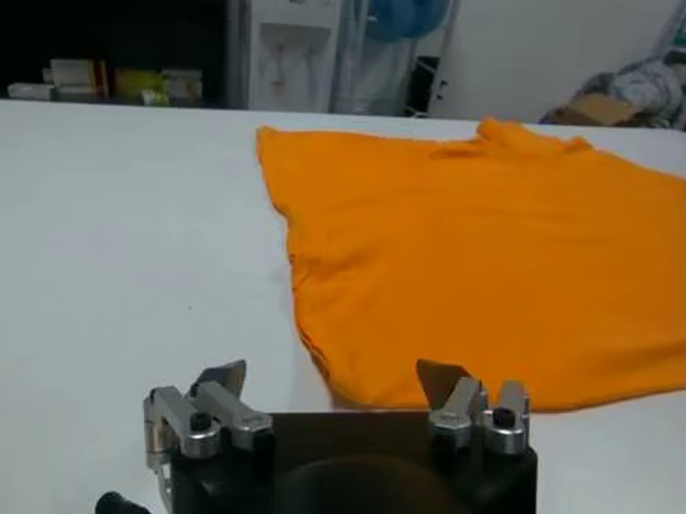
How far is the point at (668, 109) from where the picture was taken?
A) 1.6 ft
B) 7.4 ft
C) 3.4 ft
B)

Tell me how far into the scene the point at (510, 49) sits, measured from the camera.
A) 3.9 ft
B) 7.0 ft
B)

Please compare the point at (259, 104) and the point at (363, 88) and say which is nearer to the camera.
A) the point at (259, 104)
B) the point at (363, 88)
A)

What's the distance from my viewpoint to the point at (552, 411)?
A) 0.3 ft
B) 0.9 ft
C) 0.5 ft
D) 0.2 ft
B)

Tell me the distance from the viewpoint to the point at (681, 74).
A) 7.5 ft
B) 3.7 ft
A)

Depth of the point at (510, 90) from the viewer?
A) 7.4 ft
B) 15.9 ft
A)

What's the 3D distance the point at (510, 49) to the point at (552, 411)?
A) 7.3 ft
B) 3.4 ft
A)

